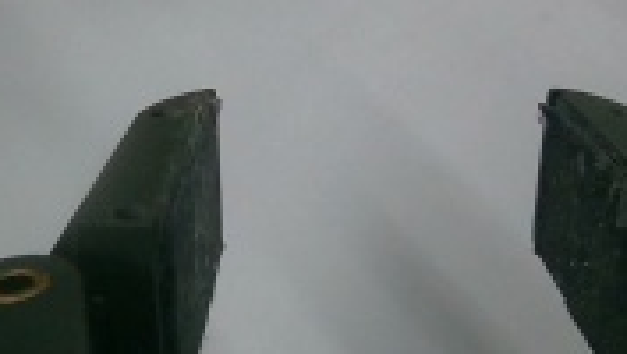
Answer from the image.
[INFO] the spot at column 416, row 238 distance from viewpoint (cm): 15.5
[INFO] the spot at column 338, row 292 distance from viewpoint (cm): 15.2
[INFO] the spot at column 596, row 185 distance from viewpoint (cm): 8.7
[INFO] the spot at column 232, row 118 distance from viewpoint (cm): 17.7
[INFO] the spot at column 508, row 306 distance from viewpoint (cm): 14.4
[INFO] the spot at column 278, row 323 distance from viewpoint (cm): 15.1
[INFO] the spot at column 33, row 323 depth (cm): 6.3
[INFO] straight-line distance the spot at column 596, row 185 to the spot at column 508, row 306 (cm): 6.2
